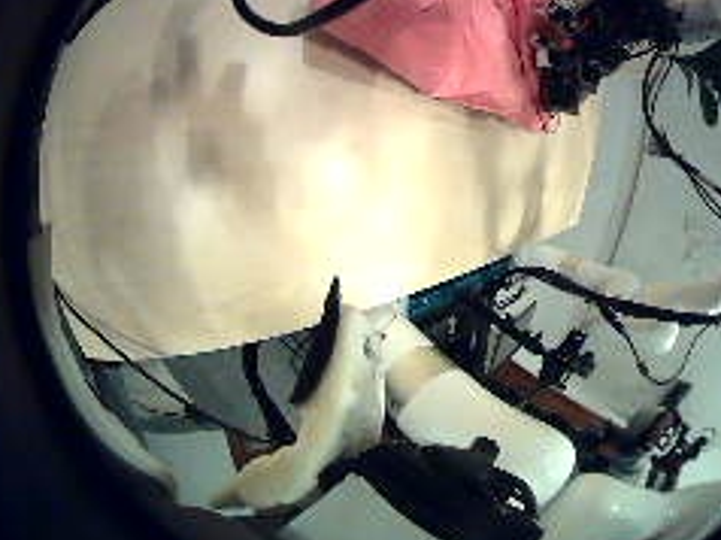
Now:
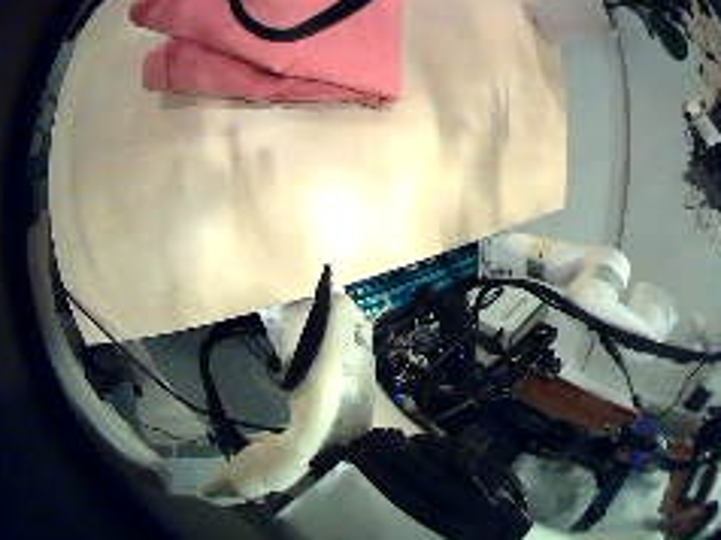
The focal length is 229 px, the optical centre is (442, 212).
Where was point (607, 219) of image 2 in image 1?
[605, 239]
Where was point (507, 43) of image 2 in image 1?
hidden
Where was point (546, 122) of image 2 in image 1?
[582, 148]
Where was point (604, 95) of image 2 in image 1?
[624, 125]
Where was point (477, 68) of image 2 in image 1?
hidden
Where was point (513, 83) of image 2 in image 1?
hidden
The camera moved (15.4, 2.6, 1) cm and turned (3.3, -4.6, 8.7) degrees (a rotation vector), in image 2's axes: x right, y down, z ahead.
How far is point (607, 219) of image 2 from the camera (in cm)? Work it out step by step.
In image 1: (605, 239)
Lens distortion: too large to triangulate
Estimated depth ≈ 100.6 cm
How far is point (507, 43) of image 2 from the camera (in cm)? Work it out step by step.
In image 1: hidden, so can't triangulate
Estimated depth ≈ 45.0 cm
